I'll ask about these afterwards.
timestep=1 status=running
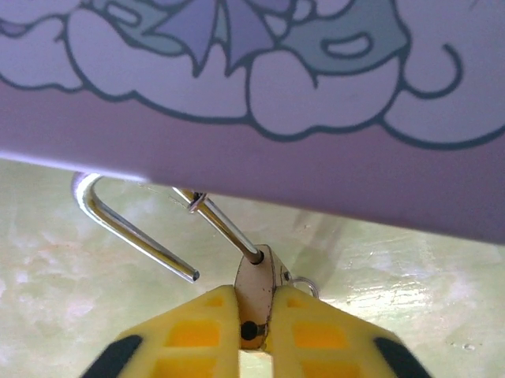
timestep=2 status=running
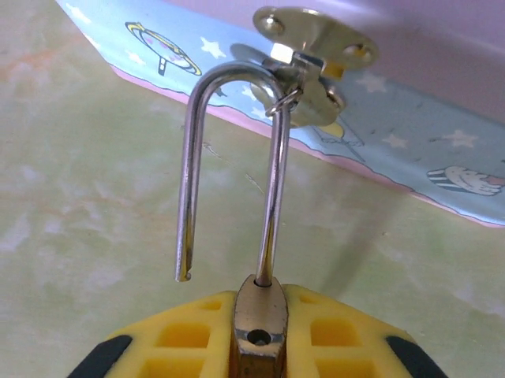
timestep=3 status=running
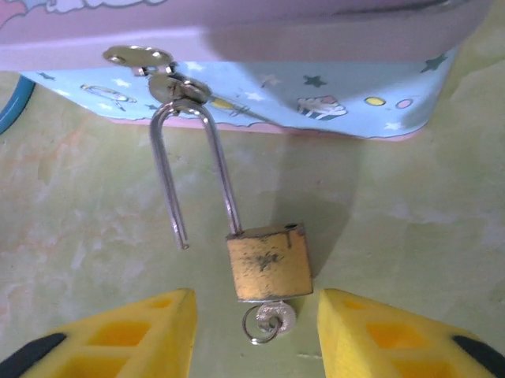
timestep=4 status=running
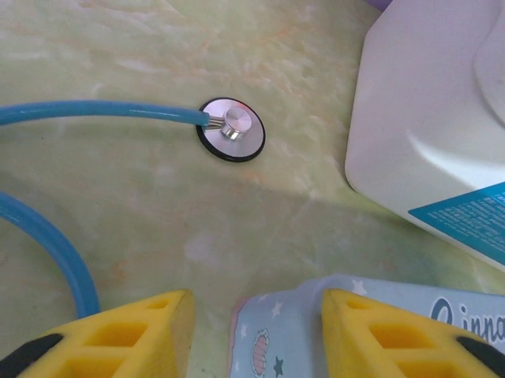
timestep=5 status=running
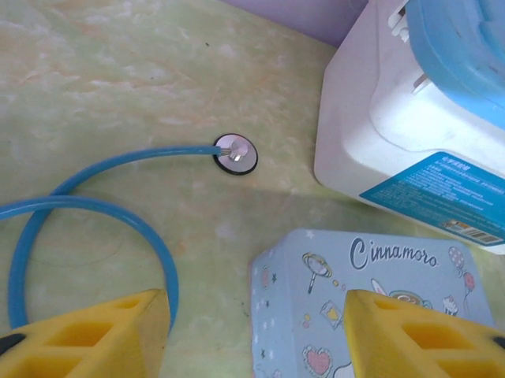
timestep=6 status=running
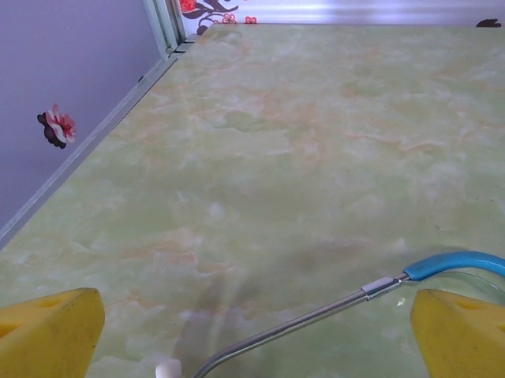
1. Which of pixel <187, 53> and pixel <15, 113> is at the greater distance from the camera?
pixel <187, 53>
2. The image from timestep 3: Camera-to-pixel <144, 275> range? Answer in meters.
0.152
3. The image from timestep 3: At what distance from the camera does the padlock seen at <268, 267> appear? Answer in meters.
0.111
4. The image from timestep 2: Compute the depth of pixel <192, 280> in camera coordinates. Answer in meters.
0.110
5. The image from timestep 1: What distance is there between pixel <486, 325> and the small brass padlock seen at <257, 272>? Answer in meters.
0.093
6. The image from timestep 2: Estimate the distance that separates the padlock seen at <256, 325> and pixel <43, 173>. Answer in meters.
0.104
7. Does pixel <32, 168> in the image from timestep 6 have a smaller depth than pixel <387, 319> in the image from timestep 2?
nope
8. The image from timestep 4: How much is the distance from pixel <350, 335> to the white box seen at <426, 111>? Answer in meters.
0.135
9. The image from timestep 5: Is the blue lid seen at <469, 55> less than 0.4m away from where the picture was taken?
yep
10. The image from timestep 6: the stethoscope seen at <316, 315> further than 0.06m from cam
yep
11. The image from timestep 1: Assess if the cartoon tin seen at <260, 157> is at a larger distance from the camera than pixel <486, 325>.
nope
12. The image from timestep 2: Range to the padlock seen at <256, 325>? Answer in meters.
0.070
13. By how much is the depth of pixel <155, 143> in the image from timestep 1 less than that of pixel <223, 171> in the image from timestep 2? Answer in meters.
0.073
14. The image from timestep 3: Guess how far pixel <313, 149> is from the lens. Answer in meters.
0.133
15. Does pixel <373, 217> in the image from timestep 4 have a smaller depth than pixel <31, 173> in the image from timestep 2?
nope
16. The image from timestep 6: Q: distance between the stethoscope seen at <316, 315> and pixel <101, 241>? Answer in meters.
0.142
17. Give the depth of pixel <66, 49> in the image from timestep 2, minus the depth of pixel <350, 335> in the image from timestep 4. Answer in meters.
0.066
